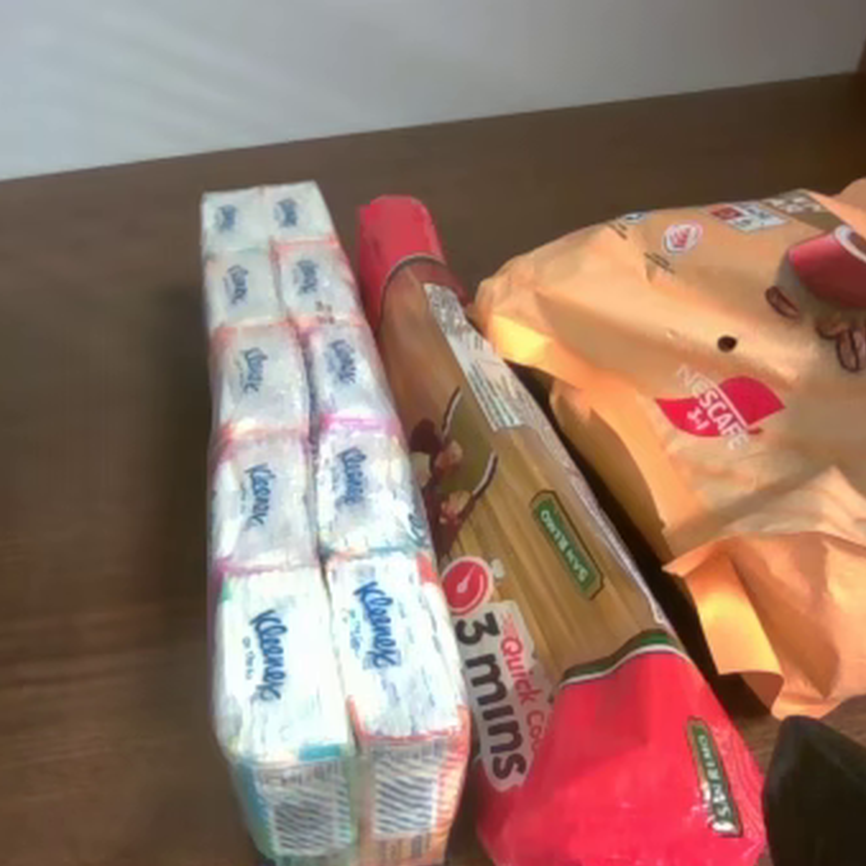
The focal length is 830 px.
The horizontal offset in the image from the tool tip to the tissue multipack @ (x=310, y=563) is 0.009 metres left.
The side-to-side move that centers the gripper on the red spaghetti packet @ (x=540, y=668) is 0.052 metres right.
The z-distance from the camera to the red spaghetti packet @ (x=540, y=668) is 0.220 metres.
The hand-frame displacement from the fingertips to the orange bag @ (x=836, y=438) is 0.144 metres right, 0.024 metres down and 0.151 metres forward.
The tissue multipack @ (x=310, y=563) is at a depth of 0.211 metres.
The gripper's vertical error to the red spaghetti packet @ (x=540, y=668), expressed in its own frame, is 0.071 metres down.
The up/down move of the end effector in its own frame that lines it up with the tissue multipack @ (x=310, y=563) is 0.041 metres down.
